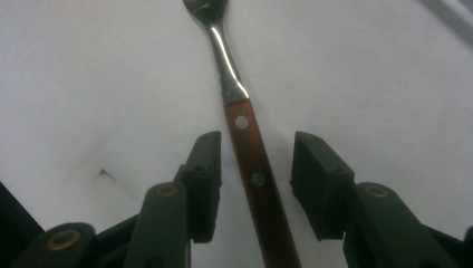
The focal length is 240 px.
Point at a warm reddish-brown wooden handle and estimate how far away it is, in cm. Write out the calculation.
Position in the image: (270, 220)
Opposite edges: (245, 191), (273, 182)
Span in the image = sqrt((273 - 245)**2 + (191 - 182)**2) = 29 px
True span ~ 1.2 cm
Distance = focal length * true span / span in the image = 240 * 1.2 / 29 = 9.9 cm
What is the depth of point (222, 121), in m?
0.122
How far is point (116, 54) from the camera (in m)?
0.127
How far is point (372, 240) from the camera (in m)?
0.053
